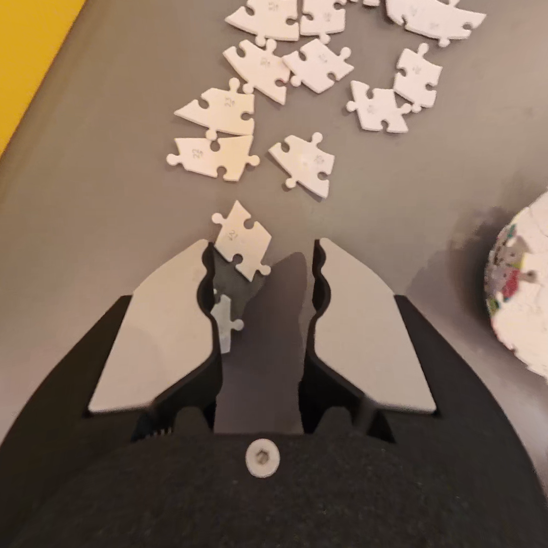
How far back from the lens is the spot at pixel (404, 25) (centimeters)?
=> around 16.7 cm
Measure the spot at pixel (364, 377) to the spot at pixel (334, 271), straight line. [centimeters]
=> around 4.3 cm
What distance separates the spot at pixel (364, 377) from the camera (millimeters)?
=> around 68 mm
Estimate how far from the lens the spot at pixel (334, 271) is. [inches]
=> around 4.1 in
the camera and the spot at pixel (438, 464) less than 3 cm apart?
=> nope
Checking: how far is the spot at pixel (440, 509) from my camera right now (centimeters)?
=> around 4.6 cm
